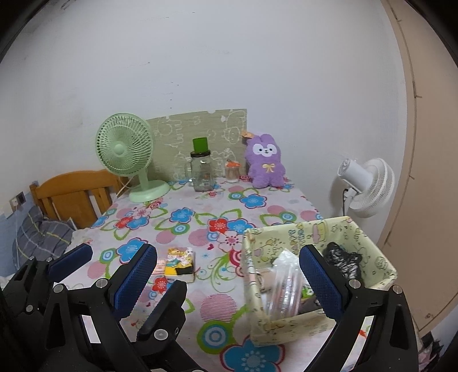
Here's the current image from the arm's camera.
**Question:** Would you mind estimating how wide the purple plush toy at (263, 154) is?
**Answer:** 11.7 centimeters

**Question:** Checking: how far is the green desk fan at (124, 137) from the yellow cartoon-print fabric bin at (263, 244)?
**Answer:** 48.1 centimeters

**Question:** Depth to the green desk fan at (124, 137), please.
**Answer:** 44.8 centimeters

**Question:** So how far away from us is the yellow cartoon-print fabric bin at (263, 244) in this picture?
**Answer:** 26.7 centimeters

